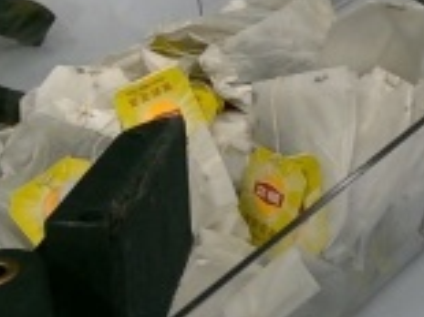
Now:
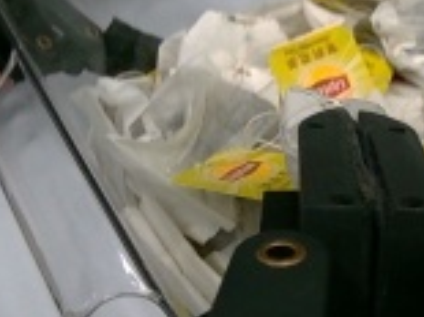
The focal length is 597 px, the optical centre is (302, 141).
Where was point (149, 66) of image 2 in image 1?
[14, 119]
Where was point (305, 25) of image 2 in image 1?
[144, 70]
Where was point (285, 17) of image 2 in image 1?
[129, 65]
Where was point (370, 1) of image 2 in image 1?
[201, 44]
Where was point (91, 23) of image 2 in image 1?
out of view
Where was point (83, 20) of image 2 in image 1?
out of view
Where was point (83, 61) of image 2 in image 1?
out of view
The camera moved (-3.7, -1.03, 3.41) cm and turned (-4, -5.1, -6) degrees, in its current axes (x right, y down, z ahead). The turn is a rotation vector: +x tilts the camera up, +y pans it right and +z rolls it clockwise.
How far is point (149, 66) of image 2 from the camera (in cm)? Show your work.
In image 1: (14, 119)
Lens distortion: small
Without the rotation = (14, 119) rotated by (4, 5.1, 6) degrees = (81, 52)
Disparity in x = 81 - 149 = -68 px
Pixels from centre = 81 - 302 = -221 px
Depth = (focal length * move right - pixels from centre * move ahead) / disparity = (597 * (-3.7) - (-221) * 3.41) / (-68) = (-2208.9 - (-753.61)) / (-68) = -1455.29 / (-68) = 21.4 cm
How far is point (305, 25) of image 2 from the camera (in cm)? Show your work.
In image 1: (144, 70)
Lens distortion: small
Without the rotation = (144, 70) rotated by (4, 5.1, 6) degrees = (208, 16)
Disparity in x = 208 - 305 = -97 px
Pixels from centre = 208 - 302 = -94 px
Depth = (focal length * move right - pixels from centre * move ahead) / disparity = (597 * (-3.7) - (-94) * 3.41) / (-97) = (-2208.9 - (-320.54)) / (-97) = -1888.36 / (-97) = 19.5 cm
